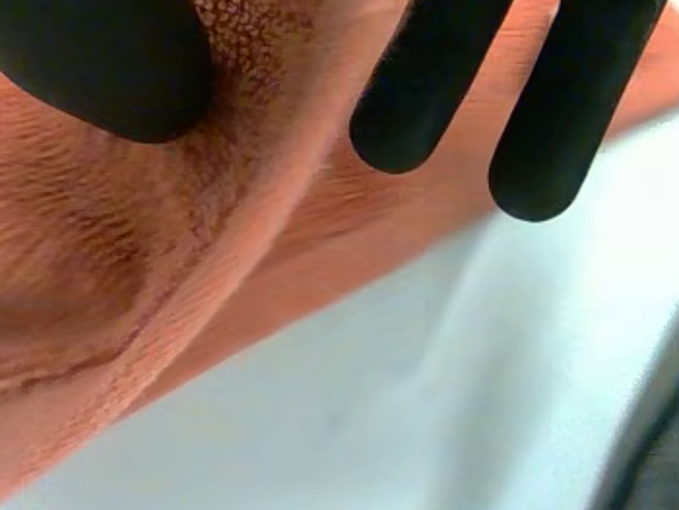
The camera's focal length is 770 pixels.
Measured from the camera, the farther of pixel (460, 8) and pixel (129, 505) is pixel (129, 505).
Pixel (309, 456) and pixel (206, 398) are 3 centimeters apart.
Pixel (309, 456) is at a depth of 18 centimeters.
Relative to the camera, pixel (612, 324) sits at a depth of 21 centimeters.
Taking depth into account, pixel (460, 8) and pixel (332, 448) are 10 centimeters apart.
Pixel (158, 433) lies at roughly 17 centimeters from the camera.
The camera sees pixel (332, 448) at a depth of 18 centimeters.
